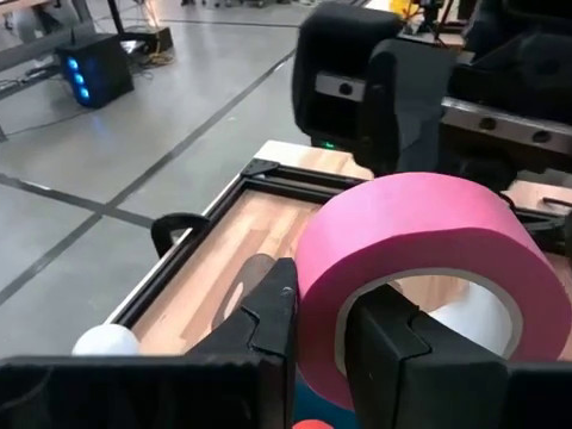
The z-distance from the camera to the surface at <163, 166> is 2.56 m.
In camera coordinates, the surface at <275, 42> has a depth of 4.56 m.
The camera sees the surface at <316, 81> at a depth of 0.18 m.
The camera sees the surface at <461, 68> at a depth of 0.15 m.
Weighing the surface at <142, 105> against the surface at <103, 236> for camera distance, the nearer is the surface at <103, 236>.
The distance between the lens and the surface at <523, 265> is 0.07 m.
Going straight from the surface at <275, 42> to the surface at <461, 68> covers 4.83 m.
